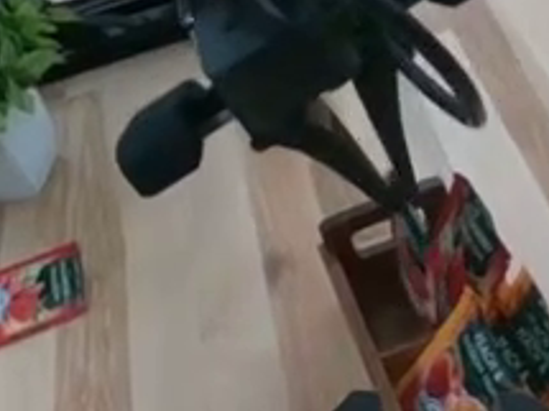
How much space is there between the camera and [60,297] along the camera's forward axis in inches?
21.27

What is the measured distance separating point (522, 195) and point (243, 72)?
0.818 feet

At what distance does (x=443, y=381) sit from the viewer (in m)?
0.363

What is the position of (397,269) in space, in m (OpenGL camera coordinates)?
(0.066, -0.035, -0.441)

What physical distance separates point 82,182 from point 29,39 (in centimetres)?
11.0

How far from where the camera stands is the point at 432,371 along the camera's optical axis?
370 millimetres

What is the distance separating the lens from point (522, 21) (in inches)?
24.08

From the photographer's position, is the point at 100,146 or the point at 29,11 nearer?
the point at 29,11

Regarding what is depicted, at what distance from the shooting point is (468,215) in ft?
1.306

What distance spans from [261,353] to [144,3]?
402 mm

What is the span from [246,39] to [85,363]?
268mm

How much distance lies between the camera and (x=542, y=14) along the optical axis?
0.612m

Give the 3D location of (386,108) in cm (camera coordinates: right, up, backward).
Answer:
(5.0, 4.1, -36.2)

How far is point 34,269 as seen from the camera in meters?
0.567

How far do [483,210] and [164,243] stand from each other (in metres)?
0.234

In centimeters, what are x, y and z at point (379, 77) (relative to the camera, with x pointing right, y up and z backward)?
(4.5, 5.3, -35.3)

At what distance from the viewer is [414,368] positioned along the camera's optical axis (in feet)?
1.252

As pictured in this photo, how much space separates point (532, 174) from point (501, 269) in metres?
0.150

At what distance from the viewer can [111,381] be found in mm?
483
